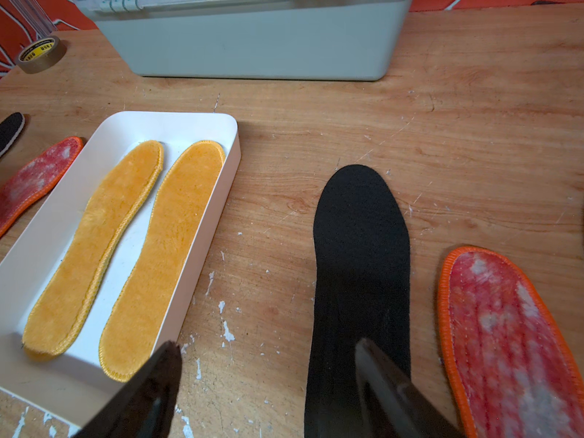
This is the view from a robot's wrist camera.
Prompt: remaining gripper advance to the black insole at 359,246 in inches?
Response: 4.7 inches along the approach axis.

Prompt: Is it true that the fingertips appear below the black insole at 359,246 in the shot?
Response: Yes.

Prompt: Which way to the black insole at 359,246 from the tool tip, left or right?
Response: Right, no doubt.

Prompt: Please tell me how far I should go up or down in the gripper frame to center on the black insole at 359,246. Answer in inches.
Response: Move the gripper 1.3 inches down.

